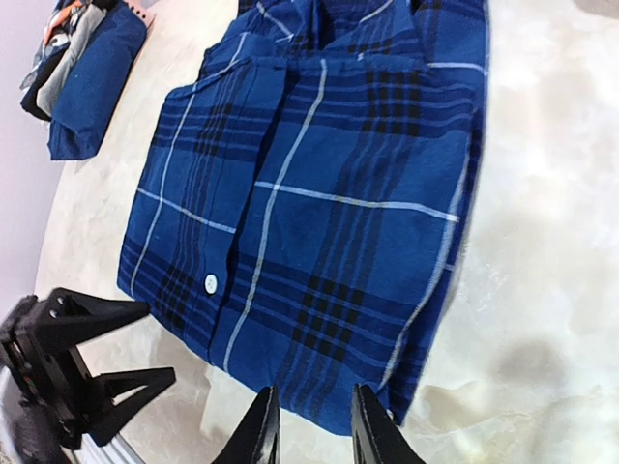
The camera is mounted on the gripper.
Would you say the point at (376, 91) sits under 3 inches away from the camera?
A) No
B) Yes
A

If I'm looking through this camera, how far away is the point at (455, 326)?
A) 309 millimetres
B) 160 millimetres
B

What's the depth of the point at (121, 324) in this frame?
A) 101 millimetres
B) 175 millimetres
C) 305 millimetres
B

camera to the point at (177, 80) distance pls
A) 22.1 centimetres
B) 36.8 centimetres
B

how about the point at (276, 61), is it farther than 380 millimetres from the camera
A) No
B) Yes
A

